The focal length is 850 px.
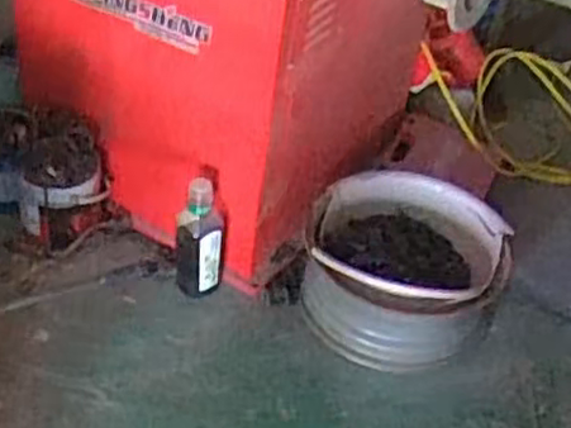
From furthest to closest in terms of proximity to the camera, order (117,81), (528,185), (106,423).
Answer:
(528,185), (117,81), (106,423)

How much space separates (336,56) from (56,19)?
19.68 inches

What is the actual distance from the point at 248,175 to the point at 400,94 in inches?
18.26

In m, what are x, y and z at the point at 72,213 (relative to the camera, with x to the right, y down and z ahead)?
(-0.408, -0.001, 1.604)

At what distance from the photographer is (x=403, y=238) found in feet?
5.193

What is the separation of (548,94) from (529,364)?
0.767 meters

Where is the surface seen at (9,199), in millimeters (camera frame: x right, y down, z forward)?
(-559, -30, 1681)

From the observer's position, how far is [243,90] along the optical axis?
4.541ft

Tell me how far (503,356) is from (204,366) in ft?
1.704

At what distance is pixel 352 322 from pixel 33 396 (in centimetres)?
55.1

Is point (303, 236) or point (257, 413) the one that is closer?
point (257, 413)

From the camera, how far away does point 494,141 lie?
189.7 cm

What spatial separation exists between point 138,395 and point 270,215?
15.87 inches

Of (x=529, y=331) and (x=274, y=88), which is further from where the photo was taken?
(x=529, y=331)

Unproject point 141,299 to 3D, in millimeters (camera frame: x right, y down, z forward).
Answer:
(-262, 155, 1521)

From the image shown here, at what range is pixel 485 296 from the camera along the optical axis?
145.8cm

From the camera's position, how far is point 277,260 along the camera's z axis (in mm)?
1611

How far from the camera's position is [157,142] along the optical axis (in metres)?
1.506

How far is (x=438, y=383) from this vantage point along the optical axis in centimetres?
145.2

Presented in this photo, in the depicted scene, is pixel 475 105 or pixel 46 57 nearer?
pixel 46 57

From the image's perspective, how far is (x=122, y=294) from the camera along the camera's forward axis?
59.93 inches

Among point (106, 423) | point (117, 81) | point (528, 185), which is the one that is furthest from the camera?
point (528, 185)

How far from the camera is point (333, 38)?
139.9 centimetres
